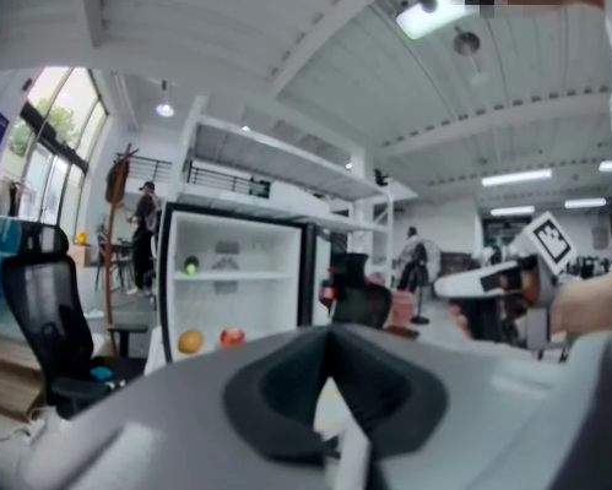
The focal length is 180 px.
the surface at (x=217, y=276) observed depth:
48.1 cm
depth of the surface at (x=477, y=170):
256.5 cm
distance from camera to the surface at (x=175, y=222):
41.8 cm
